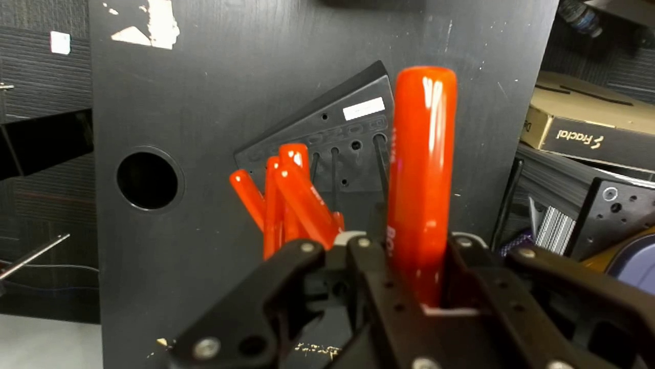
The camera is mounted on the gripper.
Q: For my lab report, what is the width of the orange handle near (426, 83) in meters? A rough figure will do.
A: 0.02 m
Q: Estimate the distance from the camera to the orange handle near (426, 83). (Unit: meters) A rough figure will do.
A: 0.12 m
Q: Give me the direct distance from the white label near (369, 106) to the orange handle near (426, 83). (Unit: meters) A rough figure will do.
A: 0.27 m
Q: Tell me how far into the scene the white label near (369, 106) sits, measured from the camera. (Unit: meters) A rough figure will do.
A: 0.38 m
